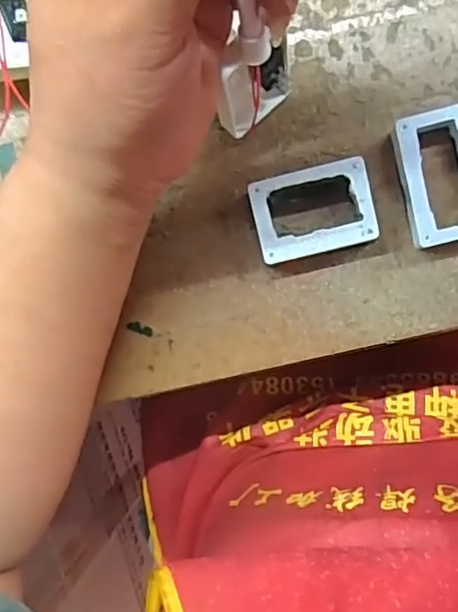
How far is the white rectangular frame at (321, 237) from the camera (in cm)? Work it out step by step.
Edges: (254, 226), (372, 197)
Real span ~ 5.9 cm
Span in the image = sqrt((372 - 254)**2 + (226 - 197)**2) = 122 px
Focal length ~ 570 px
Distance from the camera = focal length * real span / span in the image = 570 * 5.9 / 122 = 27.6 cm
